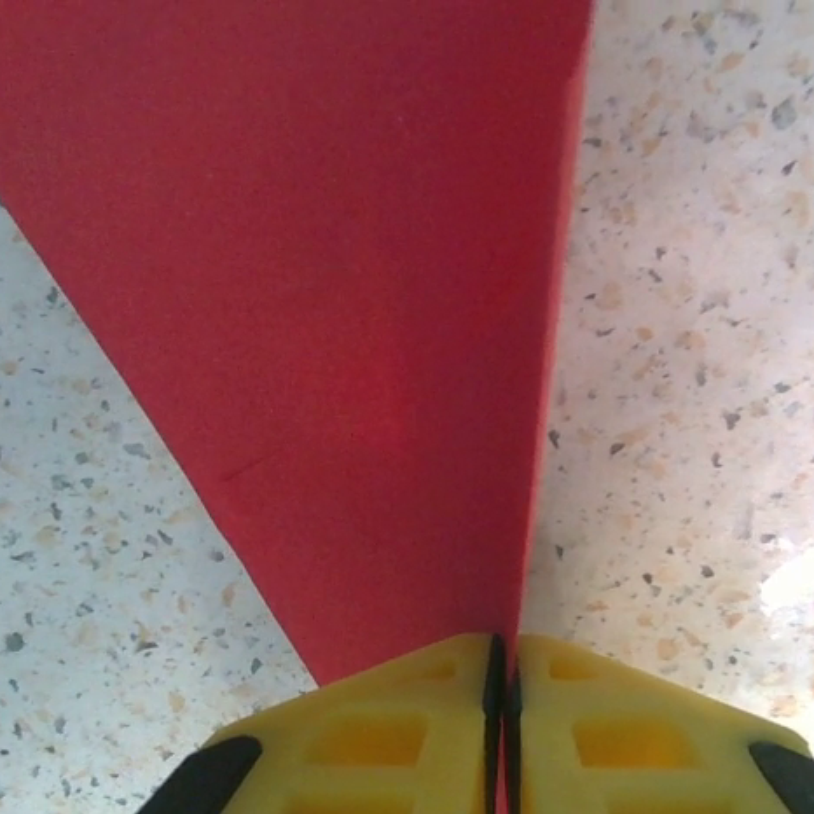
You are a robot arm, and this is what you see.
Expressed in the hand's own frame, the displacement to the red paper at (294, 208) is 30mm left, 55mm up and 32mm forward.
